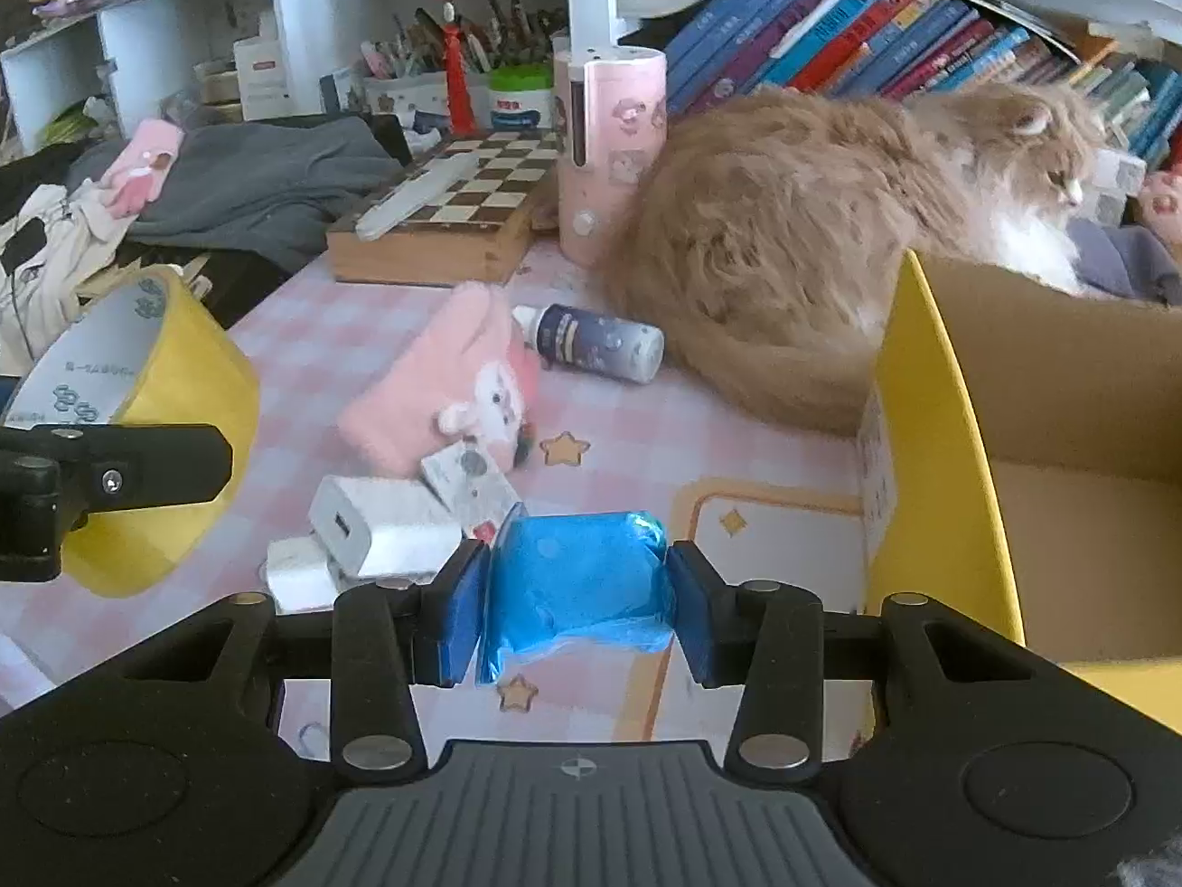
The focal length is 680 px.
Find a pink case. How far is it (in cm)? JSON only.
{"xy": [614, 92], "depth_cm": 42.7}
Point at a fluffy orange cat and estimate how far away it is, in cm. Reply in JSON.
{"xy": [774, 219], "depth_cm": 36.4}
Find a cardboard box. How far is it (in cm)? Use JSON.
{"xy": [1095, 476], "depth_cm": 29.6}
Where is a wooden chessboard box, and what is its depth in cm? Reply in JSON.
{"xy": [473, 231], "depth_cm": 47.1}
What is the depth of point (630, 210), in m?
0.46
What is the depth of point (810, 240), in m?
0.36
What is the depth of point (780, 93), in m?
0.44
